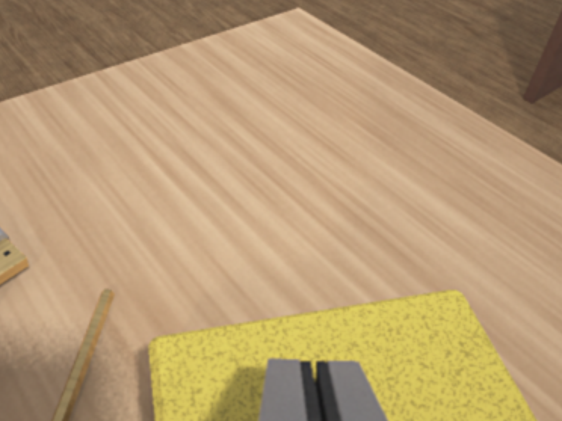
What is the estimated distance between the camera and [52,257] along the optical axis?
0.628ft

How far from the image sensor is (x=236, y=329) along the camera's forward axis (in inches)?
5.86

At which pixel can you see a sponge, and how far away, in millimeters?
(405, 367), 147 millimeters

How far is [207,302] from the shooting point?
0.608 ft

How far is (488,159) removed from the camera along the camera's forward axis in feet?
0.818

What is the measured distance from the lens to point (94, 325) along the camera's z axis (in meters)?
0.172

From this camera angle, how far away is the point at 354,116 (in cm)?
26.2

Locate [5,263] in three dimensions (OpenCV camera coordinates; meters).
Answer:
(-0.086, 0.016, 0.179)

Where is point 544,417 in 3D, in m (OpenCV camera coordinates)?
(0.073, 0.057, 0.171)

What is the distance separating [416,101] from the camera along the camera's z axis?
275mm

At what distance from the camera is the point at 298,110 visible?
0.857 feet
